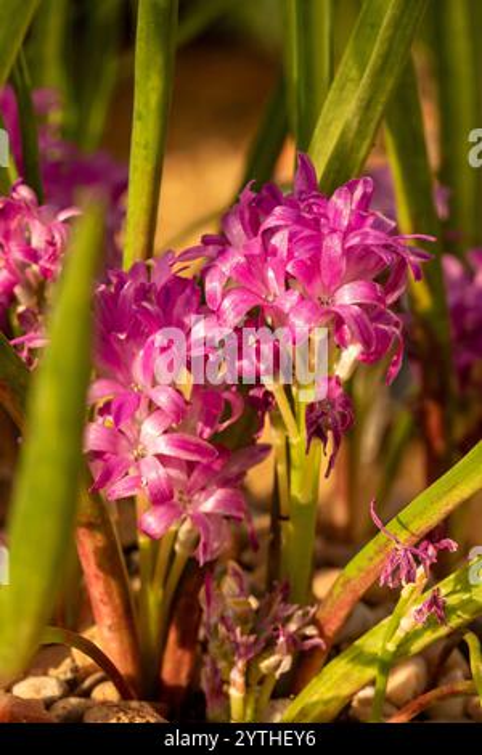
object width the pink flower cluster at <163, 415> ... 1.1 inches
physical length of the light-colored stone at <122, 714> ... 0.6 inches
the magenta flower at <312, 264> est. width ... 1.3 inches
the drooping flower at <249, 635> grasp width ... 0.7 inches
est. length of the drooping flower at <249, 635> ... 1.0 inches
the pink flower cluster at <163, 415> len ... 2.0 inches
